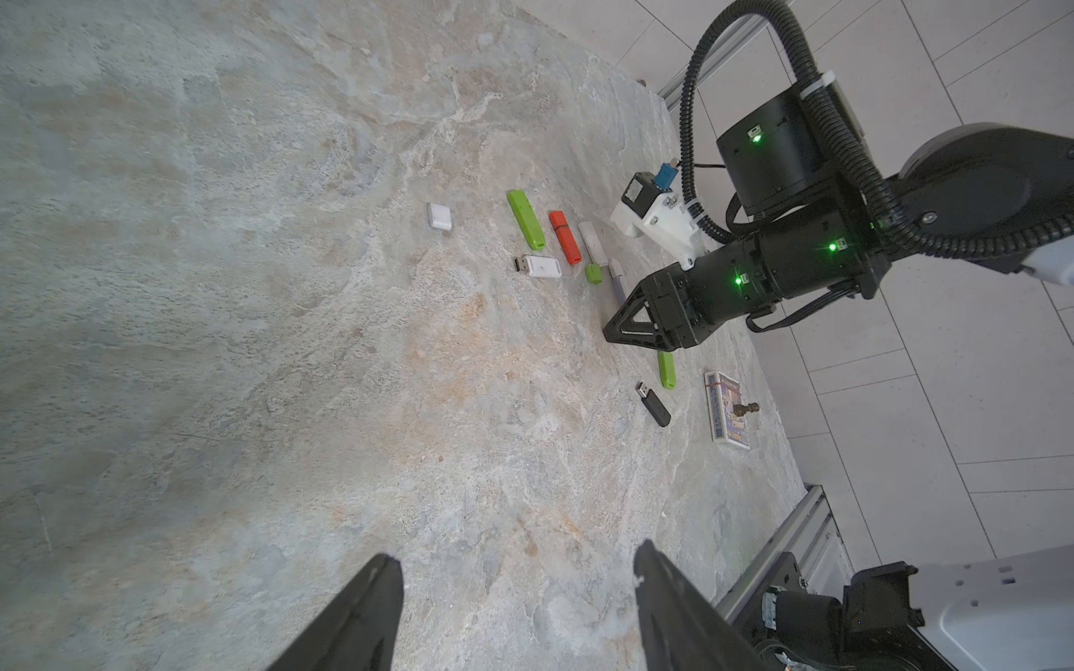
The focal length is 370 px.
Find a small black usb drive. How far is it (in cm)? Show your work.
Position in the image: (654, 406)
Opposite edges: (638, 383), (667, 424)
Apparent size = √((667 − 638)² + (424 − 383)²) = 50 px
Physical size ≈ 5.4 cm
Depth = focal length × physical size ÷ apparent size = 370 × 5.4 ÷ 50 = 40.0 cm
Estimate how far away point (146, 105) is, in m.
0.20
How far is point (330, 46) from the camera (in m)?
0.28
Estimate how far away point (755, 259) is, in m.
0.29
